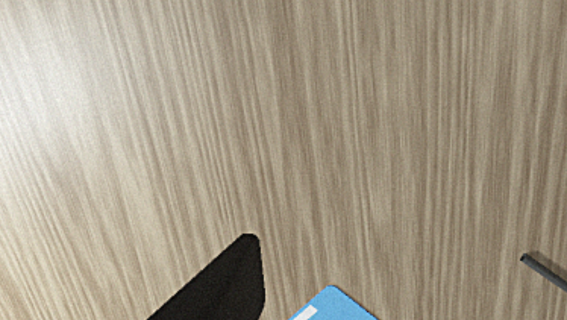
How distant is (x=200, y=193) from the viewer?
28.7cm

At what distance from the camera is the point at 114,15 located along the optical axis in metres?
0.258

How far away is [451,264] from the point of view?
25.9 cm

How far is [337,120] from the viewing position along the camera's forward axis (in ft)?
0.805

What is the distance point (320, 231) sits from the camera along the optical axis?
274mm

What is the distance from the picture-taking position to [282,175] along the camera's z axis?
26.7cm

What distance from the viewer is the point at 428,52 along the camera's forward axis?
0.219m
